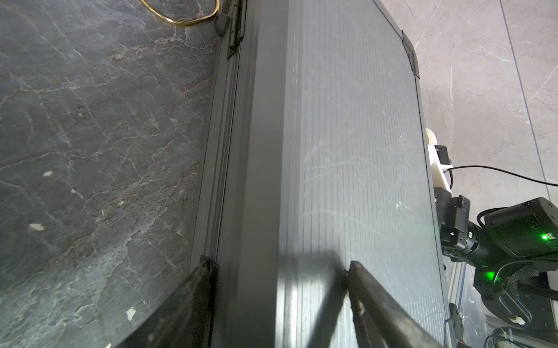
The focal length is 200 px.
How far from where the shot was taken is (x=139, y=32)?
0.483 ft

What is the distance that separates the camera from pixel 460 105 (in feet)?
1.569

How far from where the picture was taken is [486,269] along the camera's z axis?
0.882ft

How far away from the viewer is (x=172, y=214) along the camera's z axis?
14.1cm

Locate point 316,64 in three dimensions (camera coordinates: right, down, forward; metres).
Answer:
(0.020, -0.051, 0.101)

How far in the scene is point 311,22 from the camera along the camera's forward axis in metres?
0.105

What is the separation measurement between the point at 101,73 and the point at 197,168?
8.4 cm

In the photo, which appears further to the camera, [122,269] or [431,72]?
[431,72]

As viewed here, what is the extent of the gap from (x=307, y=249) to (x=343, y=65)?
103 mm

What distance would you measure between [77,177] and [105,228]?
1.28 inches

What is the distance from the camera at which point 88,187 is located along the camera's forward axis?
0.117 m

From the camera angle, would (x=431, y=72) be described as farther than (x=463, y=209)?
Yes

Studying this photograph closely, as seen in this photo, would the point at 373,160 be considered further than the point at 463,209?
No

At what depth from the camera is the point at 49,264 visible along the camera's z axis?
103 millimetres

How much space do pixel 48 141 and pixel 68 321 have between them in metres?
0.093

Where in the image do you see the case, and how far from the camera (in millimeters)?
(347, 135), 111 millimeters

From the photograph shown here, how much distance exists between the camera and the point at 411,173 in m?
0.168

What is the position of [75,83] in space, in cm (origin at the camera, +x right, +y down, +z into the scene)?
(-12.6, -5.0, 12.1)
